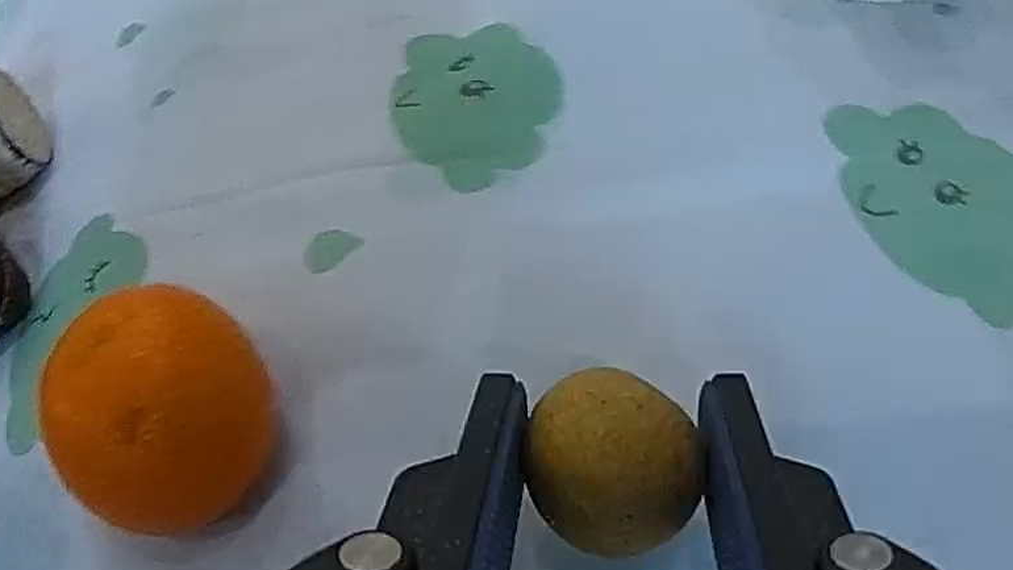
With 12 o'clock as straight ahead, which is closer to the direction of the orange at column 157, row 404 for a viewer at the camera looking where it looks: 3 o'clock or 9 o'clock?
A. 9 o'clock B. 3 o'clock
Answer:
A
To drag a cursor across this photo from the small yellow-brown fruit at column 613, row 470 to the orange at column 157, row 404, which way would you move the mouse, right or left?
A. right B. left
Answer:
B
